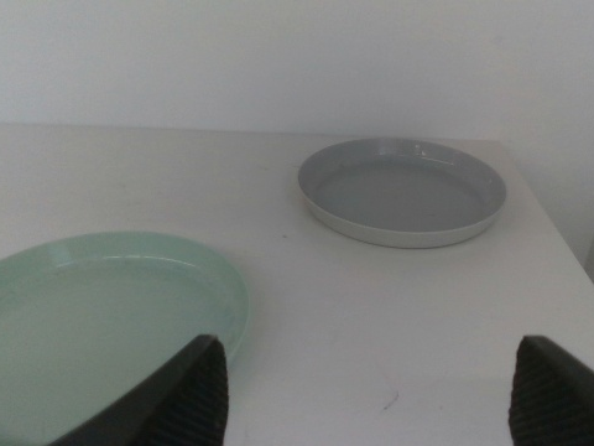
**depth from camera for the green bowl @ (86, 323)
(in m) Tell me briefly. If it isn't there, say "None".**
Roughly 0.346 m from the viewpoint.

